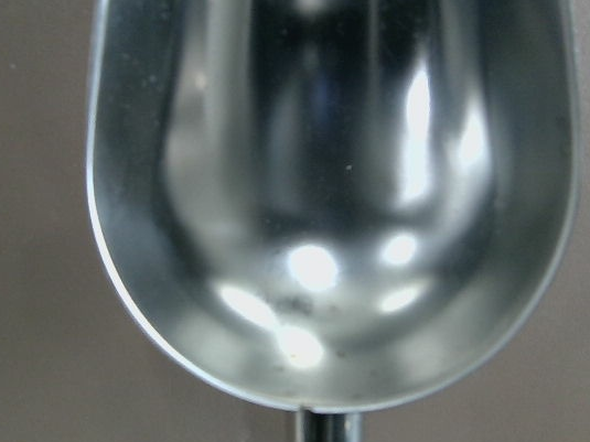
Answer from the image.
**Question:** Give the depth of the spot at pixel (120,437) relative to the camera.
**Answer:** 0.177 metres.

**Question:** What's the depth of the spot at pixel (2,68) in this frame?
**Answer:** 0.151 metres.

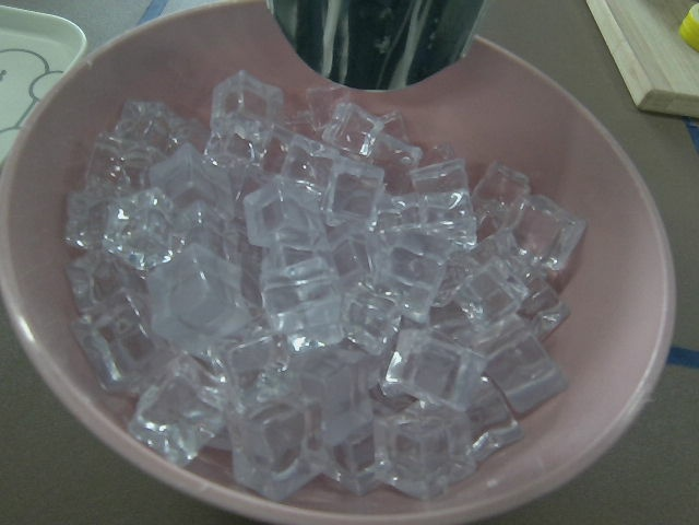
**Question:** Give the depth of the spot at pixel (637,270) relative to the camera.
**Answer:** 0.168 metres.

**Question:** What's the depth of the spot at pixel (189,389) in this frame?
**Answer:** 0.139 metres.

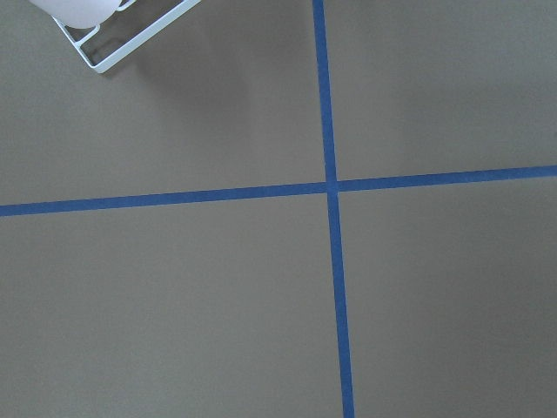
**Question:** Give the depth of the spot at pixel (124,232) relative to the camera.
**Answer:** 0.370 metres.

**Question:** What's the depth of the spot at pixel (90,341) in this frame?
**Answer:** 0.370 metres.

